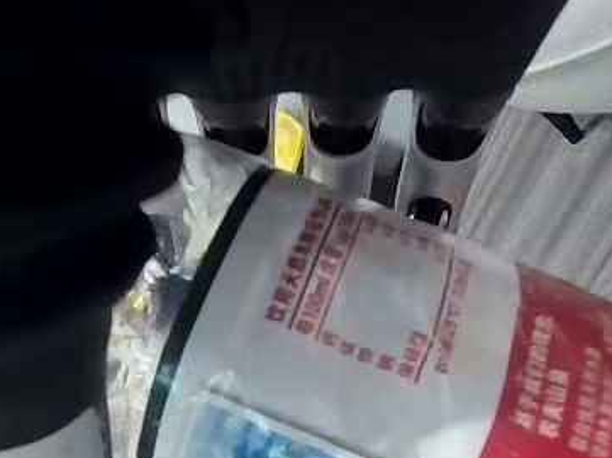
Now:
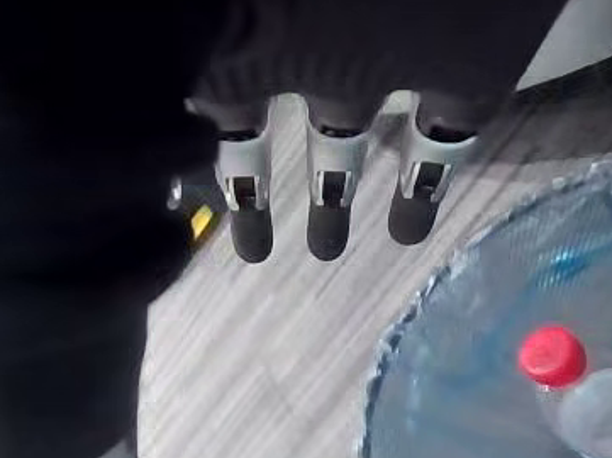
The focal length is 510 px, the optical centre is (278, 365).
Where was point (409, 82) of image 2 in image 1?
on the gripper
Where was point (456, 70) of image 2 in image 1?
on the gripper
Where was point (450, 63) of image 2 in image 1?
on the gripper
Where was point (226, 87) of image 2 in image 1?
on the gripper
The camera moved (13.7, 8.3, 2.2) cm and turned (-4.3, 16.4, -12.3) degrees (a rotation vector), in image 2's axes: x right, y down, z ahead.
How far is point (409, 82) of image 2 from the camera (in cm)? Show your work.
Same point in image 1: it moves with the camera, so can't triangulate
Depth ~ 6.5 cm
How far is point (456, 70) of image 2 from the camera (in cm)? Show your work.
Same point in image 1: it moves with the camera, so can't triangulate
Depth ~ 6.2 cm
